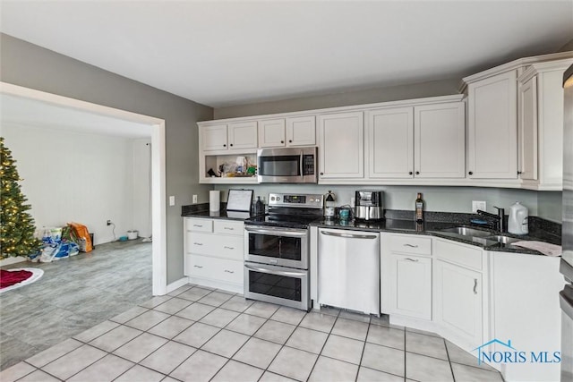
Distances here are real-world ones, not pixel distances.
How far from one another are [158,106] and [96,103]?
74 cm

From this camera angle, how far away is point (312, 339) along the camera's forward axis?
7.63 ft

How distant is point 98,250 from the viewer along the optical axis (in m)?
5.26

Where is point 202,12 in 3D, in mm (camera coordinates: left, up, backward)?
(539, 1147, -1744)

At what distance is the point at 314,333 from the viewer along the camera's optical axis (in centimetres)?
242

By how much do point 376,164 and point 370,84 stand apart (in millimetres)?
914

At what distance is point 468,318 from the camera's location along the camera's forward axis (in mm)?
2107

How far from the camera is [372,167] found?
2.92 m

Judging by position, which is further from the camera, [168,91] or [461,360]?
[168,91]

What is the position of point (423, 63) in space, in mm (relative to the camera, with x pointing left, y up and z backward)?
(-1273, 1177, -2508)

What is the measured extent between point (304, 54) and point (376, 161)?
4.31 ft

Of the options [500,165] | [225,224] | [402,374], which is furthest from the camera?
[225,224]

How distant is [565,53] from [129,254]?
20.1ft

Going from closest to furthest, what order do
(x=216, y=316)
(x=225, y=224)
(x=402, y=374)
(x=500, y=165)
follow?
(x=402, y=374)
(x=500, y=165)
(x=216, y=316)
(x=225, y=224)

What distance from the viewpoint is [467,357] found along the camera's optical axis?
6.82 feet

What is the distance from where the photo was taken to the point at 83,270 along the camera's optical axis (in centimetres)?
411

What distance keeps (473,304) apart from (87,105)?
144 inches

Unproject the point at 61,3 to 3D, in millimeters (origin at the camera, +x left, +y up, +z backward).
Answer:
(1376, 1149, -1655)

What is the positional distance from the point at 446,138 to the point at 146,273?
167 inches

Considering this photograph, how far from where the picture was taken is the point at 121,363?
6.63 ft

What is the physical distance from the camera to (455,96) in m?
2.56

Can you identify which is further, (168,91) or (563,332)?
(168,91)

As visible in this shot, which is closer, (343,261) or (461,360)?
(461,360)
